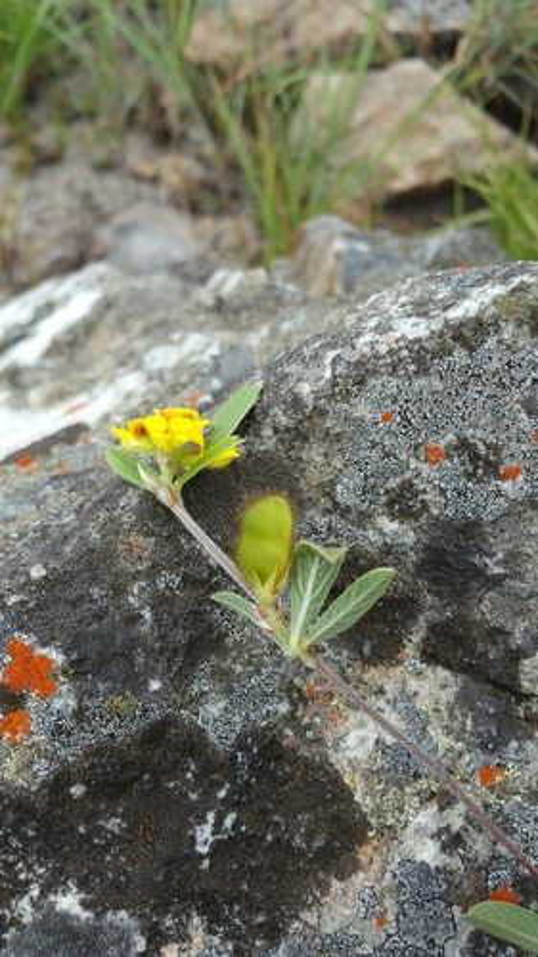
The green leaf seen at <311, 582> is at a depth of 313 millimeters.
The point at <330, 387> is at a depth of 358 millimeters.
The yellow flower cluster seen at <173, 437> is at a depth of 326 millimeters.
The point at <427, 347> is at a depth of 351 millimeters.
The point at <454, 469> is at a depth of 348 millimeters.
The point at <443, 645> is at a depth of 347 millimeters.
